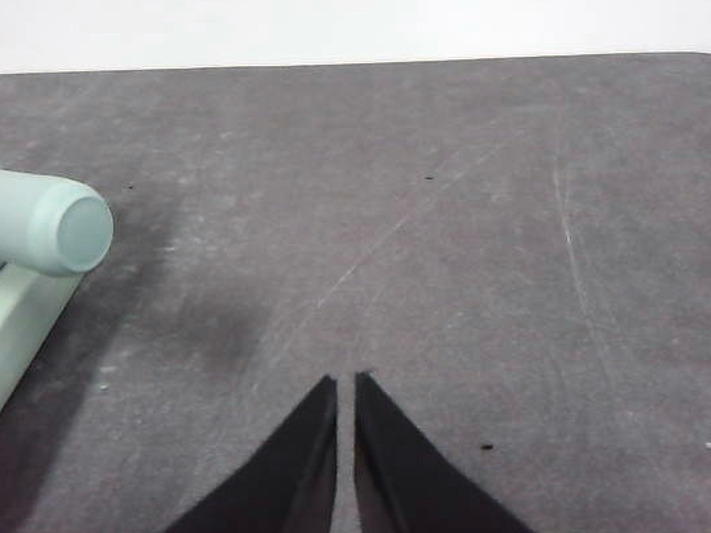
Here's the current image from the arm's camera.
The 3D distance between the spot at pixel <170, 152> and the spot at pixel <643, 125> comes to 40.4 centimetres.
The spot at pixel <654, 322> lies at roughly 31.4 centimetres from the camera.
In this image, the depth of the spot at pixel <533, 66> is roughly 65.4 centimetres.
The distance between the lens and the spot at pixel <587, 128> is 51.6 centimetres.
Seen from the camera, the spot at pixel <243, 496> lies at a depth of 7.8 centimetres.
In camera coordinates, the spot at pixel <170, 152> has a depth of 49.1 centimetres.
